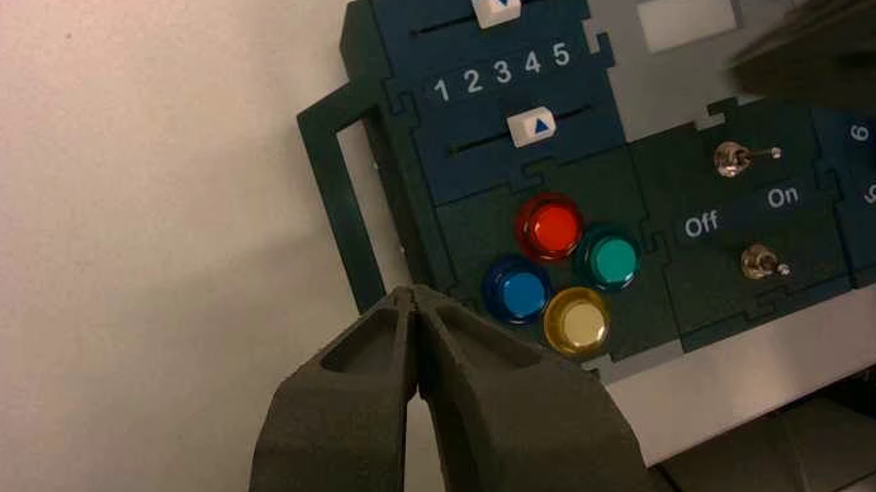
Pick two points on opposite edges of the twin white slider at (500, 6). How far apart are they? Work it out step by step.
Physical size ≈ 2.0 cm
Edge pixels: (475, 14), (520, 0)
Size in the image = √((520 - 475)² + (14 - 0)²) = 47 px
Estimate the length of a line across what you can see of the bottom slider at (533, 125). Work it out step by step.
Physical size ≈ 2.0 cm
Edge pixels: (509, 134), (554, 119)
Size in the image = √((554 - 509)² + (134 - 119)²) = 47 px
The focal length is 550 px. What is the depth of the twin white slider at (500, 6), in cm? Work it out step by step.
Depth = focal length × physical size / size in the image = 550 × 2.0 / 47 = 23.4 cm
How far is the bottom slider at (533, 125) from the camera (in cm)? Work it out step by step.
Depth = focal length × physical size / size in the image = 550 × 2.0 / 47 = 23.4 cm
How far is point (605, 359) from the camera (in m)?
0.266
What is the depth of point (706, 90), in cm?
26.7
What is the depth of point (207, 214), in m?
0.327
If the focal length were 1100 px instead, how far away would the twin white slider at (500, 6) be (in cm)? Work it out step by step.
Depth = focal length × physical size / size in the image = 1100 × 2.0 / 47 = 46.8 cm
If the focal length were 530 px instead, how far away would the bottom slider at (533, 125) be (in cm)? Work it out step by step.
Depth = focal length × physical size / size in the image = 530 × 2.0 / 47 = 22.6 cm
